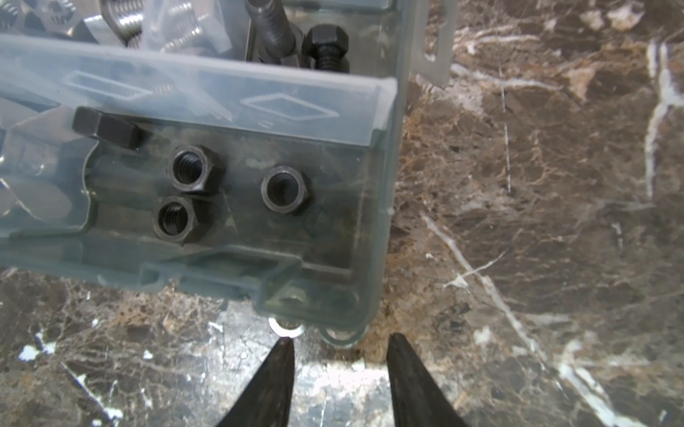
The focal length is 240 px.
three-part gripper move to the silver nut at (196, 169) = left: 2.8 inches; up: 2.0 inches; forward: 2.1 inches
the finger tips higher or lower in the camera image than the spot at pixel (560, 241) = lower
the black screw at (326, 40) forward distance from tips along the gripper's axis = 2.5 inches
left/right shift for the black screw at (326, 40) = left: 0.2 inches
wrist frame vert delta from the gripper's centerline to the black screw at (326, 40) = up: 4.0 inches
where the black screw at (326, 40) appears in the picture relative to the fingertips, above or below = above
